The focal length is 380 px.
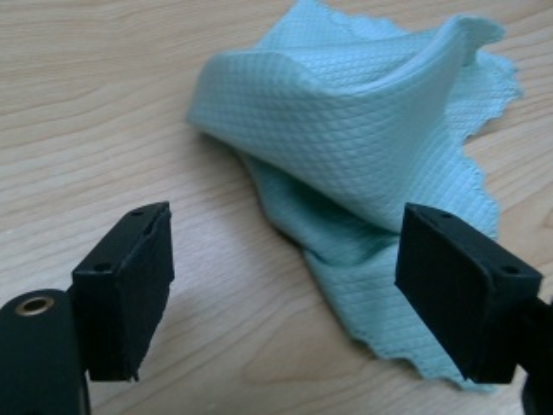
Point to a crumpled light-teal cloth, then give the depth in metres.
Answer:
[367, 146], 0.109 metres

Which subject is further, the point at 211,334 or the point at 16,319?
the point at 211,334

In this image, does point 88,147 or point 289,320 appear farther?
point 88,147

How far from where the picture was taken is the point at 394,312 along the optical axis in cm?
11.8

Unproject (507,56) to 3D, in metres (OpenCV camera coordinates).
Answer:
(0.125, -0.082, 0.213)

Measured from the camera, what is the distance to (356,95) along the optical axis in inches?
4.04

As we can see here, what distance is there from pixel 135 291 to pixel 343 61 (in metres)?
0.091

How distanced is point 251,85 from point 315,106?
21 millimetres

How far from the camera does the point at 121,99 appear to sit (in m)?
0.154

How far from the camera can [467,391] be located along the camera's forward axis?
0.113 meters

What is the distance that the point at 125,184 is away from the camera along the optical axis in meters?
0.133

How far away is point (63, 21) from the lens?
176 mm

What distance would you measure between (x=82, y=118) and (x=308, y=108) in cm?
9.7

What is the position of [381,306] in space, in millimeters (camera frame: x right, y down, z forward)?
(32, 31, 118)

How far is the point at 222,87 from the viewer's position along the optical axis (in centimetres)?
11.9

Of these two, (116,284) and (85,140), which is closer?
(116,284)

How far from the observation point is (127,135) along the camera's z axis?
14.5cm

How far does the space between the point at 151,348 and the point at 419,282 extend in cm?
7.5
